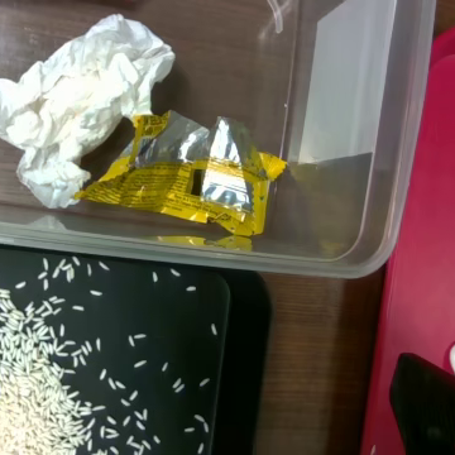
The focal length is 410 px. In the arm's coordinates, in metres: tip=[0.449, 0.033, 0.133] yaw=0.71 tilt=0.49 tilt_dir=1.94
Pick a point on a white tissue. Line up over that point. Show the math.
White tissue: pixel (53, 113)
Going straight down, the gripper lands at: (151, 290)
Error right in the picture ≈ -0.049 m
Error up in the picture ≈ 0.088 m
Picture right, in the arm's axes = (cos(yaw), sin(yaw)) = (cos(0.71), sin(0.71)) = (0.758, 0.652)
Picture up, in the arm's axes = (-sin(yaw), cos(yaw)) = (-0.652, 0.758)
Move = error right × picture right + error up × picture up = -0.049 × (0.758, 0.652) + 0.088 × (-0.652, 0.758) = (-0.095, 0.035) m
Target = tip + move = (0.449, 0.033) + (-0.095, 0.035) = (0.354, 0.068) m
Length of the move = √((-0.095)² + 0.035²) = 0.101 m
Lined up already (within 0.02 m)? 0.101 ≥ 0.02, so no
